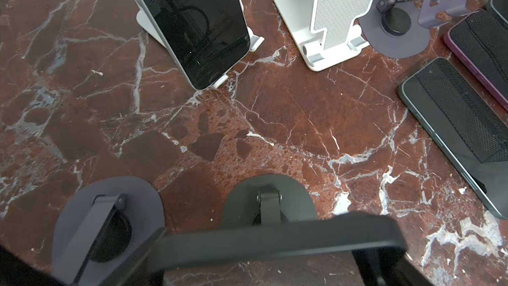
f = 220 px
The alignment correction needed for the white stand @ (319, 7) in the gripper's own frame is 4.7cm right and 7.7cm up.
The estimated depth of the white stand @ (319, 7) from the camera is 18.7cm.
The gripper's remaining advance to be level with the black phone @ (505, 176) is 10.0cm.
